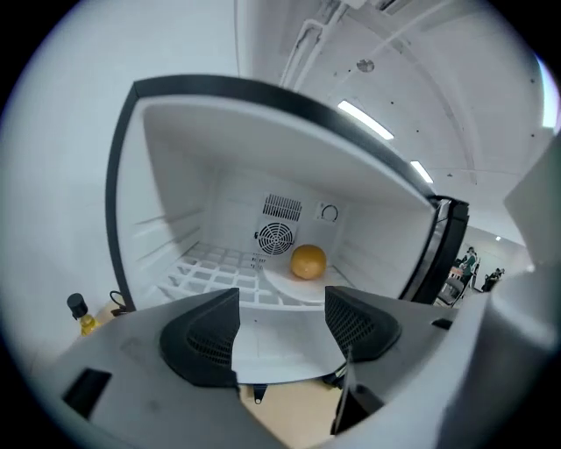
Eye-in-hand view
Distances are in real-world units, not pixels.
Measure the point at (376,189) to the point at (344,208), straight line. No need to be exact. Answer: 18 centimetres
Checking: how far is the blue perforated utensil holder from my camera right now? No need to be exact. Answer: I can't tell, because I don't see any blue perforated utensil holder.
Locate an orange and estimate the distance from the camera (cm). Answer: (307,262), 22 centimetres
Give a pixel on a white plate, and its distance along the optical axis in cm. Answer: (289,287), 21 centimetres
